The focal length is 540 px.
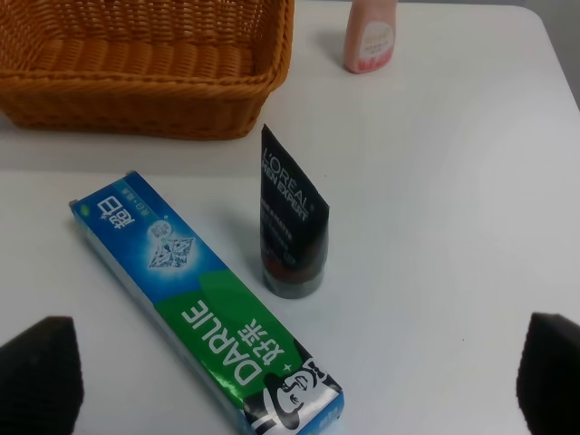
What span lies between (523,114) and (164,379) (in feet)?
1.352

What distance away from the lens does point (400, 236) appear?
450mm

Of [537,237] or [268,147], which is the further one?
[537,237]

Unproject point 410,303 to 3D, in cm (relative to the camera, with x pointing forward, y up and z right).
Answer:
(41.4, -6.2, 9.3)

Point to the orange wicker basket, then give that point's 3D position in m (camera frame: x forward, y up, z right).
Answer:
[137, 109], at (0.463, 0.094, -0.127)

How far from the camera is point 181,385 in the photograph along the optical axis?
0.372m

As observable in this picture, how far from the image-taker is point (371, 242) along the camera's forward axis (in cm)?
44.6

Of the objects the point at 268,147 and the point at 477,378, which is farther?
the point at 477,378

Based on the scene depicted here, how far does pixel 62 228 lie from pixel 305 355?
235mm

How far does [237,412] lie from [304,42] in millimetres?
418

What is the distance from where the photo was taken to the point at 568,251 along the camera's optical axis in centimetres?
44.3

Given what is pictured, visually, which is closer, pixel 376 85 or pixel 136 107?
pixel 136 107

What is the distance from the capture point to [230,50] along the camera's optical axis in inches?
22.37

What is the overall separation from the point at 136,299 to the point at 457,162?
0.304 metres

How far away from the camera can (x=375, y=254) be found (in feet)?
1.442

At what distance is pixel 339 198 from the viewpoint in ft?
1.552

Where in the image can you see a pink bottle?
(372, 34)

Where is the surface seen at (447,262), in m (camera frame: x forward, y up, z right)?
(0.436, -0.033, 0.127)

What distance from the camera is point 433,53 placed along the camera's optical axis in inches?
23.36
